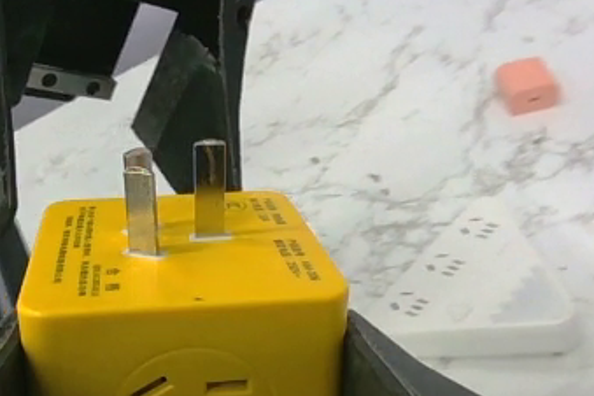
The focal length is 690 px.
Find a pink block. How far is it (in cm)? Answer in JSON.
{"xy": [528, 84], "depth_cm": 59.8}
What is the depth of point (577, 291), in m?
0.49
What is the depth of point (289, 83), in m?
0.73
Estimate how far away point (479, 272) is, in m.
0.48
